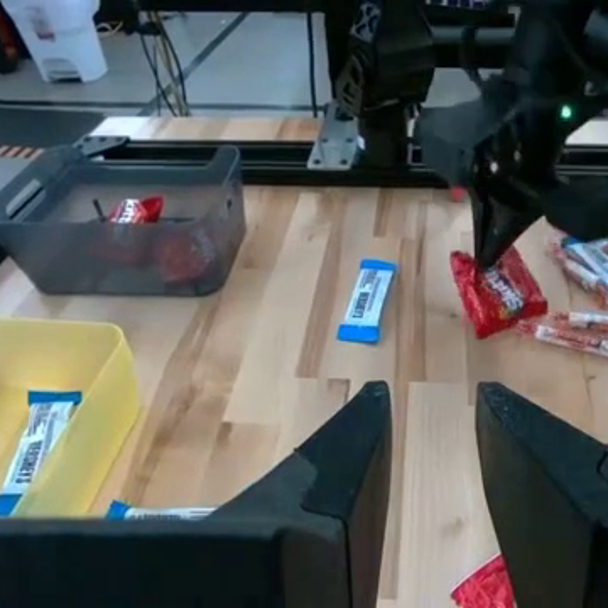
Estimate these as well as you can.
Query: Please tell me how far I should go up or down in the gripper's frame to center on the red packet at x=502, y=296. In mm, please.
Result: Down: 84 mm
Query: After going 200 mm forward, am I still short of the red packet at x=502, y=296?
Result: Yep
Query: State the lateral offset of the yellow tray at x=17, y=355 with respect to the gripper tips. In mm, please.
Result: Left: 275 mm
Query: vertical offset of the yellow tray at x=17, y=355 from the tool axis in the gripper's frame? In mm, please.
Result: Down: 109 mm
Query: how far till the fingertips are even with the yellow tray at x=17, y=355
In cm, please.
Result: Around 25.7 cm
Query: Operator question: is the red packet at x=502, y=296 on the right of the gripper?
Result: Yep
